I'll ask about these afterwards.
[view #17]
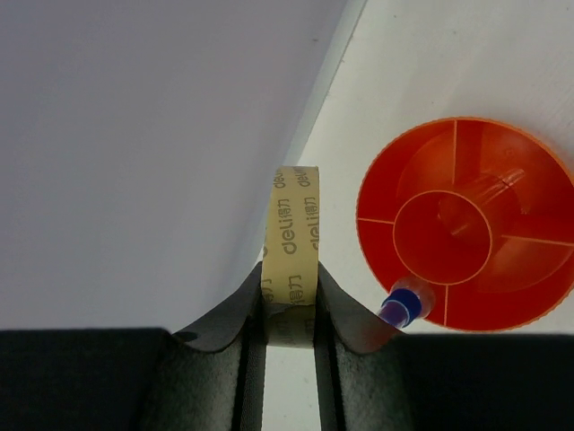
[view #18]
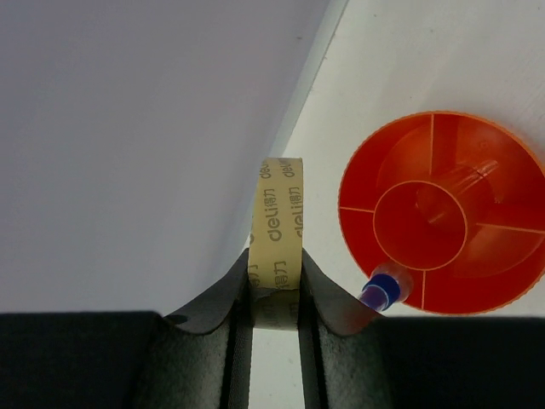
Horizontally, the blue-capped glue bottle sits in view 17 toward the right.
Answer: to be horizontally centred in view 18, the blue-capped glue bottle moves left.
